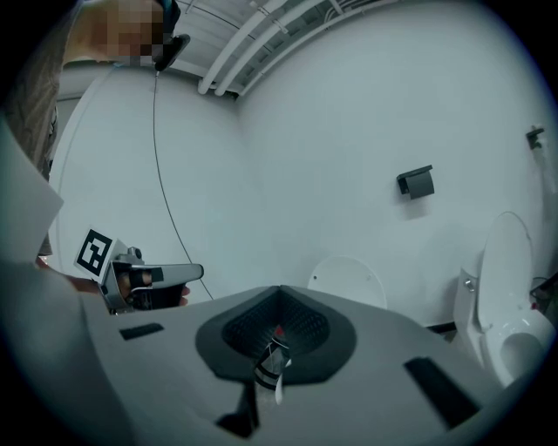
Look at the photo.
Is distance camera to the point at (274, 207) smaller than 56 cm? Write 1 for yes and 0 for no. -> 0
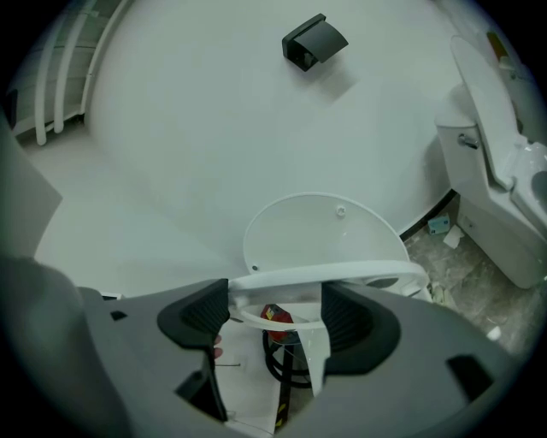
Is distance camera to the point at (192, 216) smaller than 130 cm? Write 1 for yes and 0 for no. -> 1
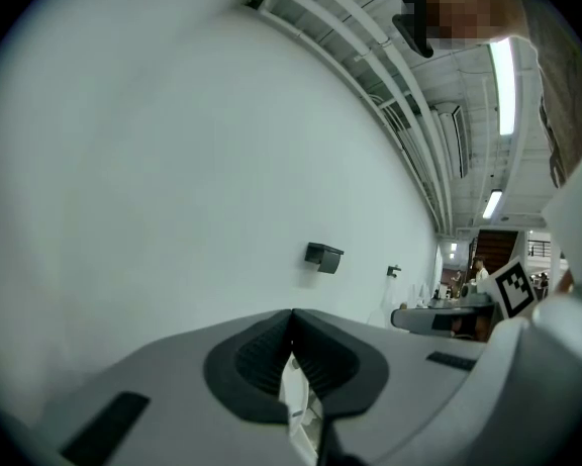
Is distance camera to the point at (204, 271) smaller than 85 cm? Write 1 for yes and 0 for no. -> 1
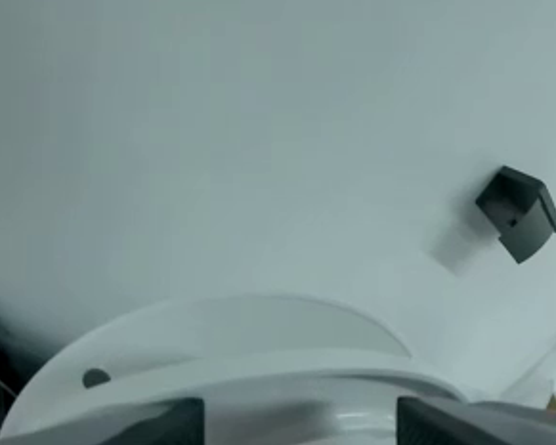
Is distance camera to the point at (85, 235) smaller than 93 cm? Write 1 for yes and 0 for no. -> 1
